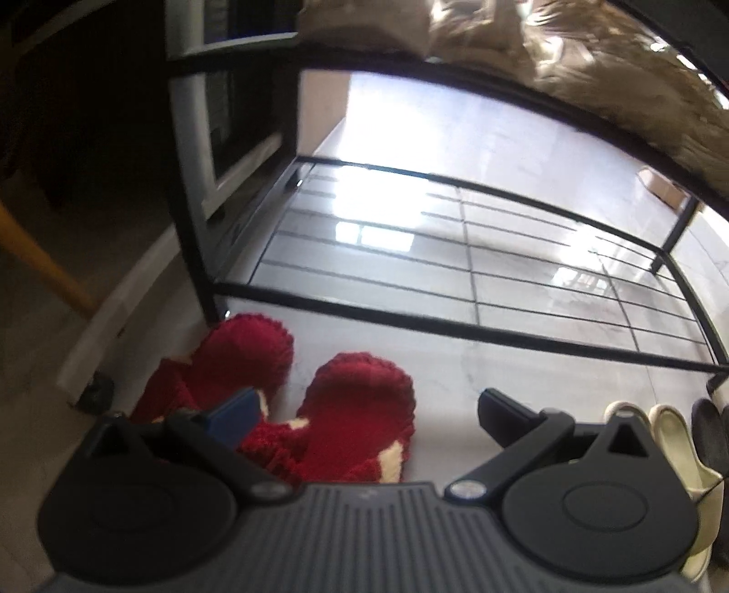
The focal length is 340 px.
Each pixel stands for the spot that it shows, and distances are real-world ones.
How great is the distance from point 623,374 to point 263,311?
469 mm

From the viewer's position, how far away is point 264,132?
1.616 feet

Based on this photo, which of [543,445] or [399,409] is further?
[399,409]

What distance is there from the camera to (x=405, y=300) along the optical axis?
1.289ft

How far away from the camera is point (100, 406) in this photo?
0.232 m

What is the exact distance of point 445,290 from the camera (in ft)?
1.357

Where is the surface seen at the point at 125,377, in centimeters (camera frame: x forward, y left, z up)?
(27.5, 24.9, -7.0)

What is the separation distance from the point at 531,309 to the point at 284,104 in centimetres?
47.7

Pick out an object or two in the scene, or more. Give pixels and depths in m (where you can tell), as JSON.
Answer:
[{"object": "pale floor", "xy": [456, 379], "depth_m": 0.330}, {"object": "dark shoe", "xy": [711, 424]}]

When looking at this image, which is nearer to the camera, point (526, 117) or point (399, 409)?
point (399, 409)

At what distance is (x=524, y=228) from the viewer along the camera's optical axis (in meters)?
0.544

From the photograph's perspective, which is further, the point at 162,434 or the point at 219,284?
the point at 219,284

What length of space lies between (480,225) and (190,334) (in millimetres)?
457

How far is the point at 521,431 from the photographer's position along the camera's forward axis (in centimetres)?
9.9

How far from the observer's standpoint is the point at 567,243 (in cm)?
53.8

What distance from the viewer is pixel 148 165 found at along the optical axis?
39.2 cm

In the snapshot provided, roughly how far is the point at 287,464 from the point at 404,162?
0.639 metres

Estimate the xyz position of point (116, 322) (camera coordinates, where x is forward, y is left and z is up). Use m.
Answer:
(0.247, 0.231, -0.013)
